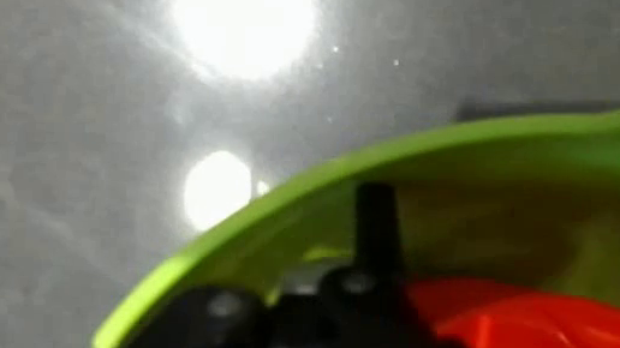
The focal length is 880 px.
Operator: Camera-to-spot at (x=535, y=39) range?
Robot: 20.8 centimetres.
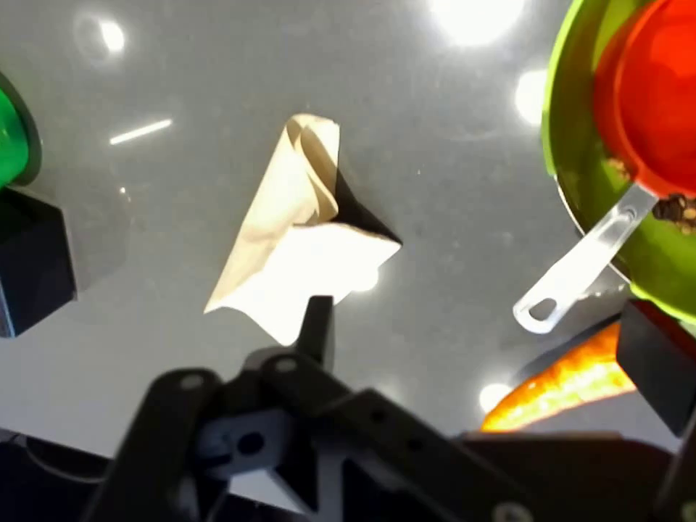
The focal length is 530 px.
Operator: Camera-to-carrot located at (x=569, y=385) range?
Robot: 31.5 centimetres.
